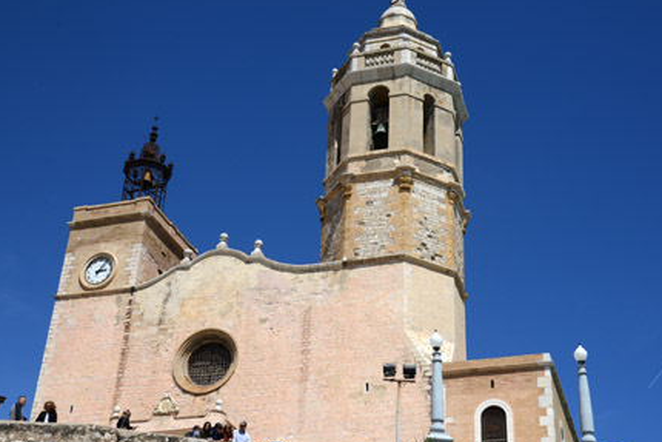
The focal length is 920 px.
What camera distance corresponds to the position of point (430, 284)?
2640cm

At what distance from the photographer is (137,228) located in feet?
98.4

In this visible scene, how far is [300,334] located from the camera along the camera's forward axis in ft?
85.3

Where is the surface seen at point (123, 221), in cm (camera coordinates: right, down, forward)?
(-670, 0, 3031)

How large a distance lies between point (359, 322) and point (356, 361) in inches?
46.2

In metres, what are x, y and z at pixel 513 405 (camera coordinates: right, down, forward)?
(4.60, 4.66, 22.99)

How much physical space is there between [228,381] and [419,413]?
566 centimetres

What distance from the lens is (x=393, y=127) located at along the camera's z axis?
29.2 metres

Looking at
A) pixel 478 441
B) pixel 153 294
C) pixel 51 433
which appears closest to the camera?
pixel 51 433

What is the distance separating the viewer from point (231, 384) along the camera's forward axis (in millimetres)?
25822

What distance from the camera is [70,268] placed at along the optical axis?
2984cm

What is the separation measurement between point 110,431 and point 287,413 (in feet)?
25.8

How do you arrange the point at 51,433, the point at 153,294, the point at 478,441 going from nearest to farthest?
the point at 51,433 → the point at 478,441 → the point at 153,294

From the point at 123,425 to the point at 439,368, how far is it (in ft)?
25.6

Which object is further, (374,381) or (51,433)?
(374,381)

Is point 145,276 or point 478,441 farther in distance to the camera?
point 145,276

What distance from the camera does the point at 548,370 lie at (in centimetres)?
2306

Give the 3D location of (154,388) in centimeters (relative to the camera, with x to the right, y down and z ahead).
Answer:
(-500, 477, 2650)

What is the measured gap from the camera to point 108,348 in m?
27.7

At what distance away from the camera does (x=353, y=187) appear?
93.4 ft

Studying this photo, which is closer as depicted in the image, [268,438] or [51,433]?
[51,433]

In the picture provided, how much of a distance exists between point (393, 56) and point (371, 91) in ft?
4.91

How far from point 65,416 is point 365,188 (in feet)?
36.0
